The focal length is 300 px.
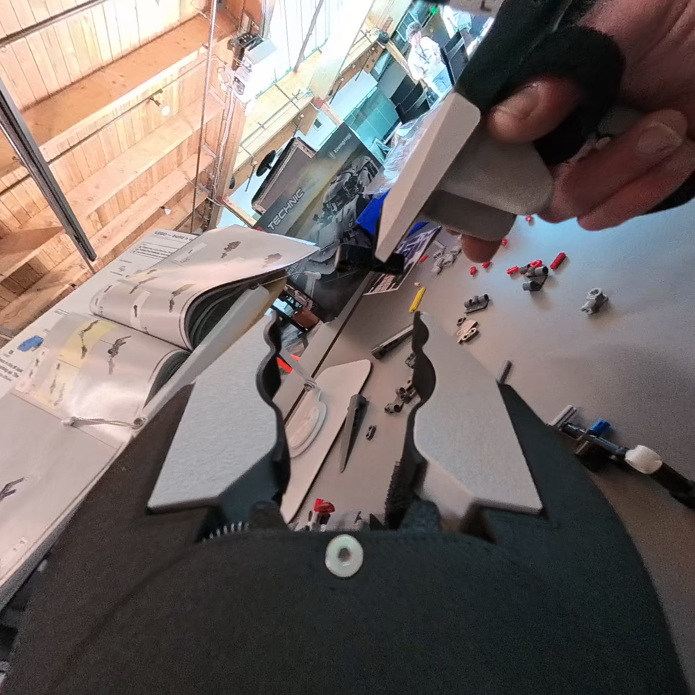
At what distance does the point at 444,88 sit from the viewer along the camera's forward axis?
2.865 meters

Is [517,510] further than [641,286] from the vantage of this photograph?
No

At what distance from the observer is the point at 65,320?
36.9cm

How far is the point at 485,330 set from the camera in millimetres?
268

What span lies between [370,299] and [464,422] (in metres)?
0.528

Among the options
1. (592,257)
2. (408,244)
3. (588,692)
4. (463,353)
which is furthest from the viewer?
(408,244)

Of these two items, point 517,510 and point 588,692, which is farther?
point 517,510

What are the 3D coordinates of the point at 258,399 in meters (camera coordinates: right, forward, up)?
(-0.025, 0.085, -0.015)

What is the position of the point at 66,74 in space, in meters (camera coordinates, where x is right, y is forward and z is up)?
(-2.623, 2.811, 2.542)

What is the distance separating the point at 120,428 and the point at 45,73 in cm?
420.8

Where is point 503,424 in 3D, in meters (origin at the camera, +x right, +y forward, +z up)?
(0.040, 0.078, -0.020)

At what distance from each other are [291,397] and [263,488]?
1.764 ft

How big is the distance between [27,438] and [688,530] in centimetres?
48.2

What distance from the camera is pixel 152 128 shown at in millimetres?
4331

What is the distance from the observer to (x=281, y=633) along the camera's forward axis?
0.042m

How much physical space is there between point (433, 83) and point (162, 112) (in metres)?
3.470

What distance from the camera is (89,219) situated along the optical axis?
4496 mm

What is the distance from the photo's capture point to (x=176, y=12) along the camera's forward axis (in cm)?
336.1

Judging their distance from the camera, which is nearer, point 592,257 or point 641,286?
point 641,286

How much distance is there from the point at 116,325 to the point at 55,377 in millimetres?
81

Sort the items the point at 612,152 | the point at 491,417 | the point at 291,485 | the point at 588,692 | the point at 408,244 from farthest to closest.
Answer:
the point at 408,244 > the point at 291,485 > the point at 612,152 > the point at 491,417 > the point at 588,692

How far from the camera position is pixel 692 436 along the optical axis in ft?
0.412

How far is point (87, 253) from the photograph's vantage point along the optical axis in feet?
13.665
